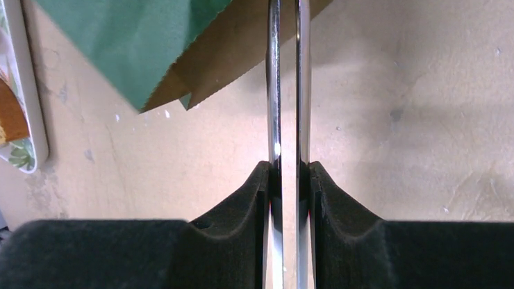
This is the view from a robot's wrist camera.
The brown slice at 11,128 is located 0.39 m from the end effector's fingertips.
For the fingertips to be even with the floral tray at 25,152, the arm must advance 0.15 m.
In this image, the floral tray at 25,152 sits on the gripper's left.
